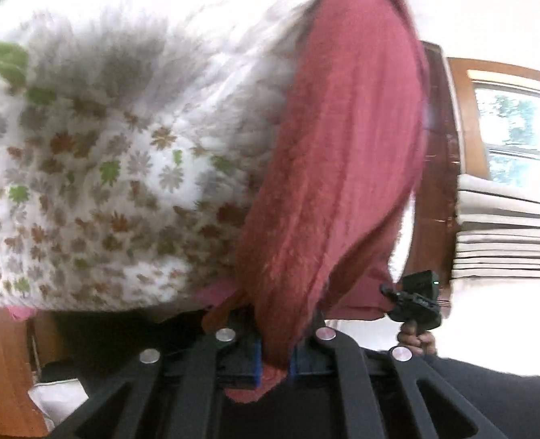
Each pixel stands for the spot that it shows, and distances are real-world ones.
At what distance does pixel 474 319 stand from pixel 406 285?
888mm

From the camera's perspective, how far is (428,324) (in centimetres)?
40.3

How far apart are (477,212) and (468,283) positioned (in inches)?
13.97

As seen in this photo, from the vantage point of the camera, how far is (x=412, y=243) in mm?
1066

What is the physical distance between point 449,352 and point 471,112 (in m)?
1.404

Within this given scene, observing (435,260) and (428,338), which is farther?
(435,260)

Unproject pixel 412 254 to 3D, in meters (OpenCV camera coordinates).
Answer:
(0.695, 0.168, 1.059)

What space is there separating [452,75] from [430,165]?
774 mm

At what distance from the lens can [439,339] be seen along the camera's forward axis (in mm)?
930

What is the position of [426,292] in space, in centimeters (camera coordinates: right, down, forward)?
(34.6, 16.1, 45.1)

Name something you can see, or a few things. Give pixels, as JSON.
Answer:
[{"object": "window", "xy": [532, 138]}]

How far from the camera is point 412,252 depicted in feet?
3.472

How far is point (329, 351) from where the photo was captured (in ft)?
0.241

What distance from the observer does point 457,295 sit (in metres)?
0.917

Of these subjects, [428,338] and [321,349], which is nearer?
[321,349]

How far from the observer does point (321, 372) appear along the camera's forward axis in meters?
0.067

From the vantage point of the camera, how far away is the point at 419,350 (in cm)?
39.9
